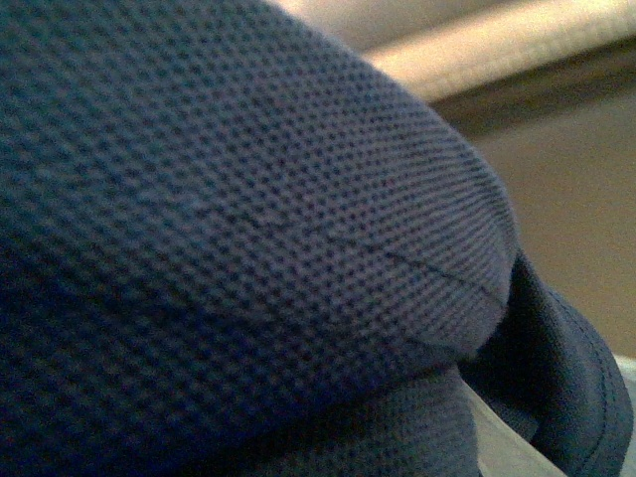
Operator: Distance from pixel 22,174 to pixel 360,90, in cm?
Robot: Just about 4.6 cm.
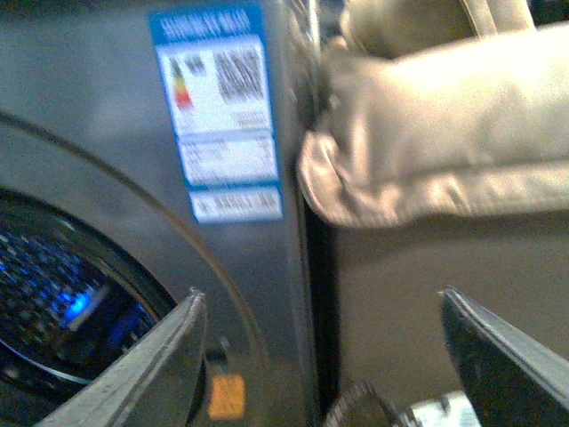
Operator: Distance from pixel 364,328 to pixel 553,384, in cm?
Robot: Just about 26.5 cm.
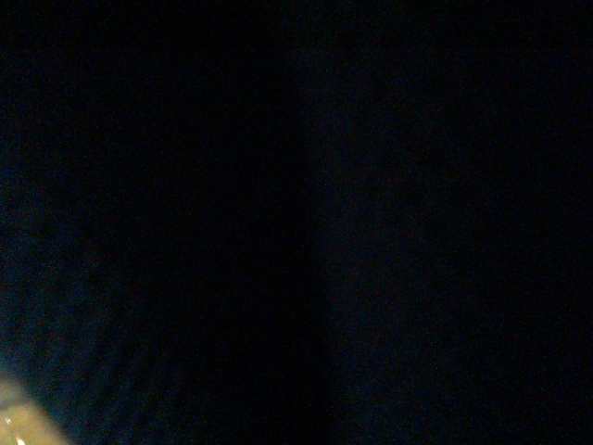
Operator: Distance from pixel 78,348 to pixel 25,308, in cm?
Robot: Just about 1.1 cm.
